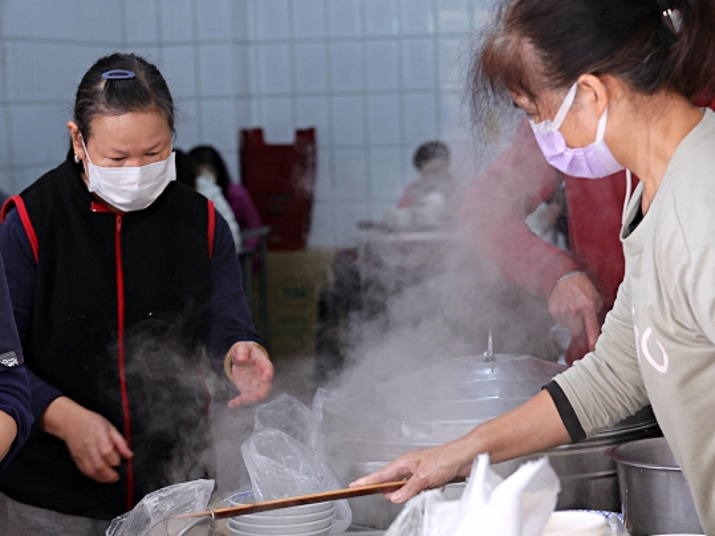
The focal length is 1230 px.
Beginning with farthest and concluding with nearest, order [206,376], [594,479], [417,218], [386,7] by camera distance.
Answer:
[386,7] > [417,218] > [206,376] > [594,479]

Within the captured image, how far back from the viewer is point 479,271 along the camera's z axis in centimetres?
298

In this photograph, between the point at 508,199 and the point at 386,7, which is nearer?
the point at 508,199

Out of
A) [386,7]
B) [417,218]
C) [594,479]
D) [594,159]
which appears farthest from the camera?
[386,7]

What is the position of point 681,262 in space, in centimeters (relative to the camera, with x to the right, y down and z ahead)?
(40, -1, 151)

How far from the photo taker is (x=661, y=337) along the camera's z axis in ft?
5.28

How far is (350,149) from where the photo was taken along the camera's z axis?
785 cm

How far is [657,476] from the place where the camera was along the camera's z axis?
2.04 m

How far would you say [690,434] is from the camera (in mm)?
1641

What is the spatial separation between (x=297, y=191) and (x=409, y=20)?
128cm

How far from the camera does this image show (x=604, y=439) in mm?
2274

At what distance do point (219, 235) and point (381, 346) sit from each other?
473 millimetres

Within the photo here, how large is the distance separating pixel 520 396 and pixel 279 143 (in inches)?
219

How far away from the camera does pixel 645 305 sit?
1645mm

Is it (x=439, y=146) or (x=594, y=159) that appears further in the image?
(x=439, y=146)

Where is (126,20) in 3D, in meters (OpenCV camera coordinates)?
(-1.43, -1.53, 7.63)

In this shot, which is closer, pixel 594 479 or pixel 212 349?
pixel 594 479

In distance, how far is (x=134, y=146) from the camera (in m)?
2.43

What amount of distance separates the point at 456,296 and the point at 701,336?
1.45 m

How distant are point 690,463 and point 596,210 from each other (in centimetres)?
112

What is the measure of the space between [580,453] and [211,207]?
0.98 metres

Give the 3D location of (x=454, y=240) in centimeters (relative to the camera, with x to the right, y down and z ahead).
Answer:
(24, -7, 305)

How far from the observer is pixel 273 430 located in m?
2.29
